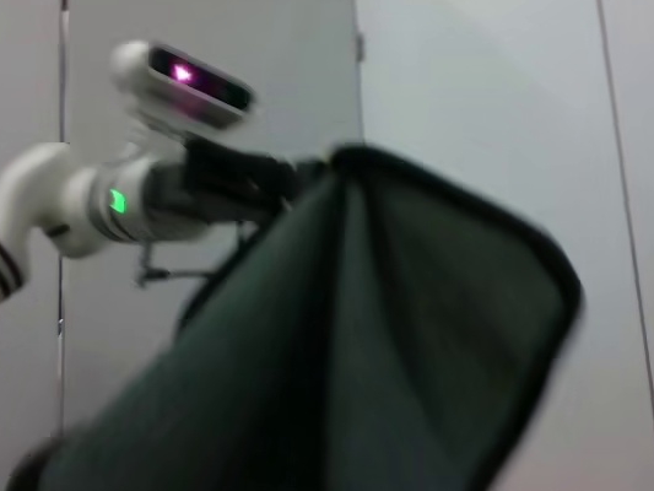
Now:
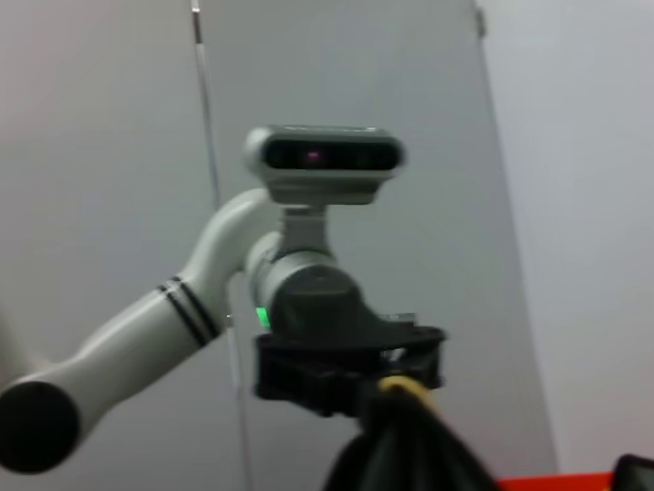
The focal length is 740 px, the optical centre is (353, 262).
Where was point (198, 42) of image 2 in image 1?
[63, 8]
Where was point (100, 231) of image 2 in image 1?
out of view
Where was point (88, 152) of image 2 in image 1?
out of view
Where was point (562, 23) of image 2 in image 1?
[437, 60]
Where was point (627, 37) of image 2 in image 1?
[494, 83]
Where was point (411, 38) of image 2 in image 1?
[291, 48]
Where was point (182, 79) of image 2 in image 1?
[39, 44]
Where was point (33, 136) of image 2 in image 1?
out of view
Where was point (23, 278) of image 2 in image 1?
out of view
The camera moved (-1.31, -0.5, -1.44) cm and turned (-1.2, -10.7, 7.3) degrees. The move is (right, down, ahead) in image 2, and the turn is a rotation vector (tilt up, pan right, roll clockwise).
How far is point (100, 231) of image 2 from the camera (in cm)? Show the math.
Match in image 1: out of view, so can't triangulate
Depth ≈ 86.5 cm
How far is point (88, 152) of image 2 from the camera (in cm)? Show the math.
Match in image 1: out of view, so can't triangulate
Depth ≈ 88.0 cm
